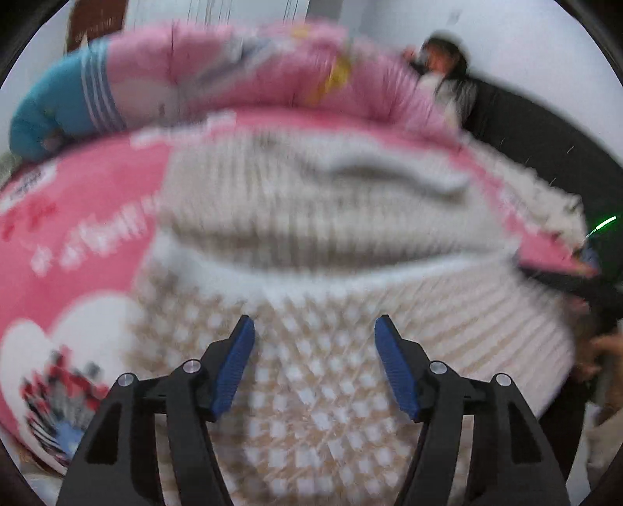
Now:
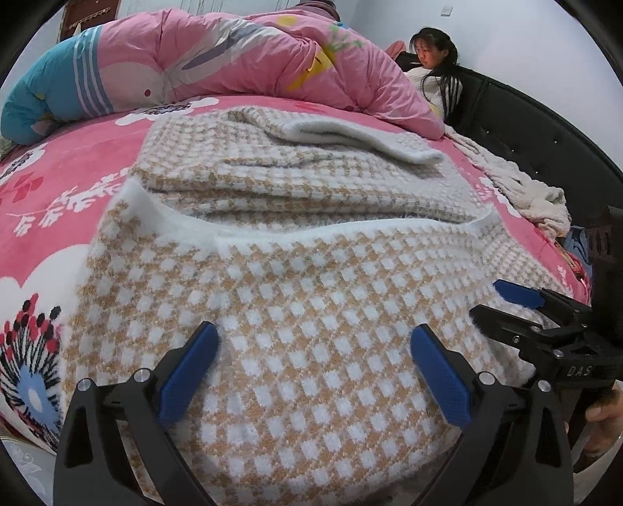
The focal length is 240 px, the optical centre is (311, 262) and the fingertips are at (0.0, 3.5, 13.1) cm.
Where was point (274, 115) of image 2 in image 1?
[303, 149]
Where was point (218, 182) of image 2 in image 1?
[259, 232]
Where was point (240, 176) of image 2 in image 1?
[282, 227]
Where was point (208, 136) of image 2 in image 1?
[238, 172]
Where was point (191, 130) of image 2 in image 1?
[219, 164]
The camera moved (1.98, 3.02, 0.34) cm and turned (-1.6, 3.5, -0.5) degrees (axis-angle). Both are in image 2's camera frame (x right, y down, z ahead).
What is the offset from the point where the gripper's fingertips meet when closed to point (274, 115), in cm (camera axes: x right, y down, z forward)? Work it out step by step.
Same point in image 1: (303, 149)
Lens distortion: too large to triangulate
Estimated depth ≈ 23.9 cm
Right of the camera ≈ -4.3 cm
Down from the camera ≈ -17.2 cm
From the fingertips = (right, down, depth) - fingertips = (-4.3, -17.2, 23.9) - (0.0, 3.5, 13.1) = (-4.3, -20.7, 10.8) cm
Between the fingers? no
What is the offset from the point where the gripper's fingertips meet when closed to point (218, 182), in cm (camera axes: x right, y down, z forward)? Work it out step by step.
Same point in image 1: (259, 232)
Lens distortion: too large to triangulate
Estimated depth ≈ 14.9 cm
Right of the camera ≈ -6.4 cm
Down from the camera ≈ -5.5 cm
From the fingertips = (right, down, depth) - fingertips = (-6.4, -5.5, 14.9) - (0.0, 3.5, 13.1) = (-6.4, -9.0, 1.8) cm
Between the fingers? no
